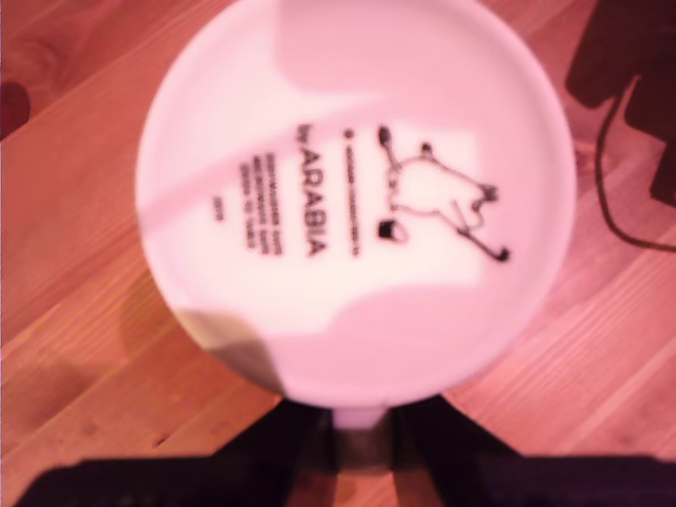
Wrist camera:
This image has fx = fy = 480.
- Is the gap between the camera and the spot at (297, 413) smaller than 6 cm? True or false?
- False
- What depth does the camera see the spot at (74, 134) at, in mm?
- Around 273 mm
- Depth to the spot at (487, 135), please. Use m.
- Around 0.083 m
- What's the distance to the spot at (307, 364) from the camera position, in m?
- Around 0.080 m
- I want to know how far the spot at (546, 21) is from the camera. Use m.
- Around 0.296 m
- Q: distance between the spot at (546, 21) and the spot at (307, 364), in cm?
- Around 30.1 cm
